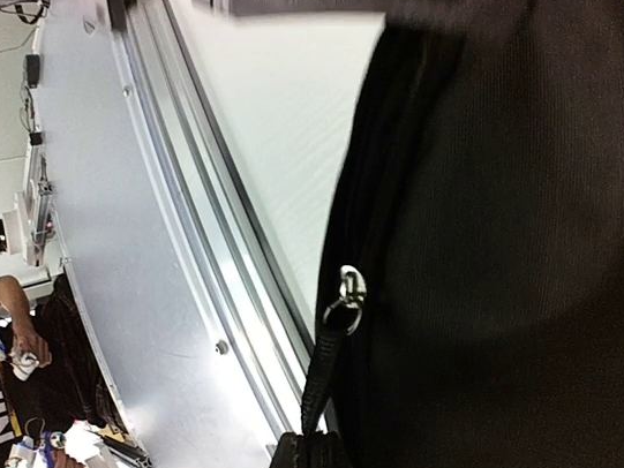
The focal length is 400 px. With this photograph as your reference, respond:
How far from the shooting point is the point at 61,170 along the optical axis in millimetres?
557

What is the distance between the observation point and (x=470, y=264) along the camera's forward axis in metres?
0.13

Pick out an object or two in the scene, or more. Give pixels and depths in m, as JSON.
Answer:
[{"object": "black lettered shirt", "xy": [2, 372], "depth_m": 0.768}]

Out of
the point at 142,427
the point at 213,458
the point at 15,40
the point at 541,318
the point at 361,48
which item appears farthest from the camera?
the point at 15,40

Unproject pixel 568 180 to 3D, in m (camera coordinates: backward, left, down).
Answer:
(-0.106, -0.080, -0.017)

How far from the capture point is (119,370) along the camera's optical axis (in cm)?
53.1

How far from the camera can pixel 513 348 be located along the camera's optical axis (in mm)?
123

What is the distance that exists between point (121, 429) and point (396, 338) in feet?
3.01

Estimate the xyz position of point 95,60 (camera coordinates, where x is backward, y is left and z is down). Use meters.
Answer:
(-0.386, 0.252, -0.203)

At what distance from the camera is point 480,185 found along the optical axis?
12.3 centimetres

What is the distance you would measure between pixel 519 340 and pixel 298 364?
151 mm

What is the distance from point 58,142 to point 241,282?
1.668ft

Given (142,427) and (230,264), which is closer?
(230,264)

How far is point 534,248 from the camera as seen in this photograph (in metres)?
0.12

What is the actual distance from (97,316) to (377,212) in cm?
56.7

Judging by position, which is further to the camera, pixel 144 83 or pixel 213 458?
pixel 213 458

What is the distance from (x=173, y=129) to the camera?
284 millimetres

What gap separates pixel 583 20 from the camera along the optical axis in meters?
0.09
